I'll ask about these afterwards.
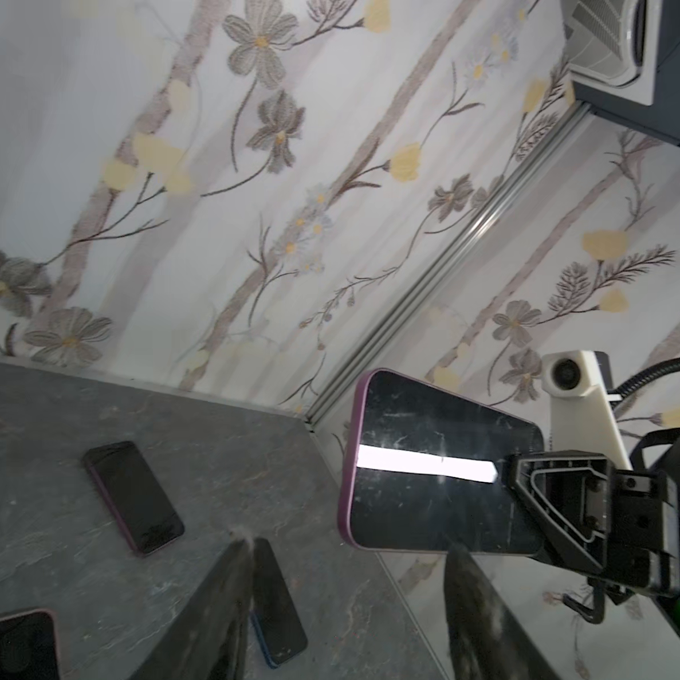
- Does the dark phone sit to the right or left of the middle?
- left
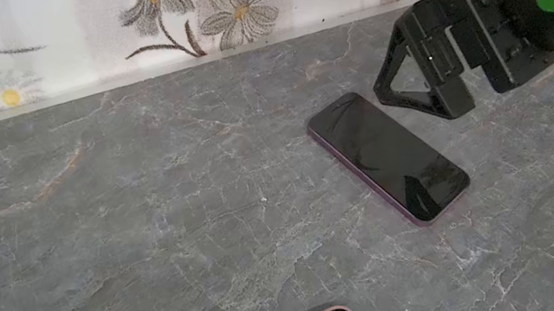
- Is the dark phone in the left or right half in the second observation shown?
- right
